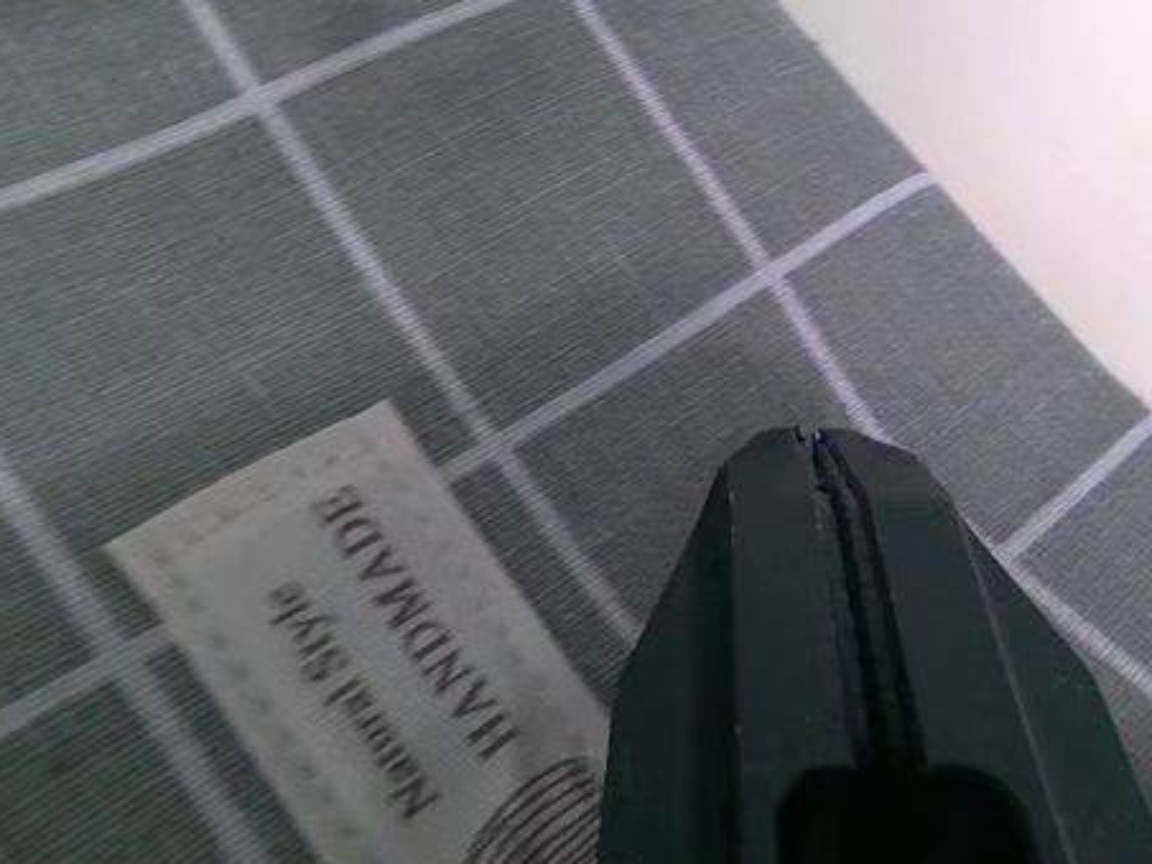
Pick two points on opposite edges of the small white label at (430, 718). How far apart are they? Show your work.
Real size ≈ 2.5 cm
Edge pixels: (292, 812), (549, 638)
Size in the image = √((549 - 292)² + (812 - 638)²) = 310 px
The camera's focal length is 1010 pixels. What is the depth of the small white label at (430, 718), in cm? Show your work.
Distance from the camera = focal length · real size / size in the image = 1010 · 2.5 / 310 = 8.1 cm
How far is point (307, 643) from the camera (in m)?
0.087
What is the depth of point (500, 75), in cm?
11.3
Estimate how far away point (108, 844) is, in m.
0.078
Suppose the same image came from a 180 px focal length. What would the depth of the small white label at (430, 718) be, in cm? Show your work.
Distance from the camera = focal length · real size / size in the image = 180 · 2.5 / 310 = 1.5 cm
